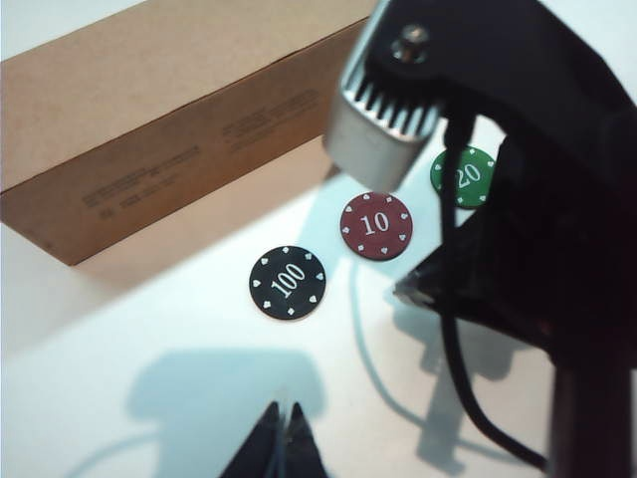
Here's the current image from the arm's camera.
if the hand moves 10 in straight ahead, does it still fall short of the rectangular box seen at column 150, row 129 nope
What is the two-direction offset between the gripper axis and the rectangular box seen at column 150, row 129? 2.5 in to the left; 1.1 in up
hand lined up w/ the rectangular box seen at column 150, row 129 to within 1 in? nope
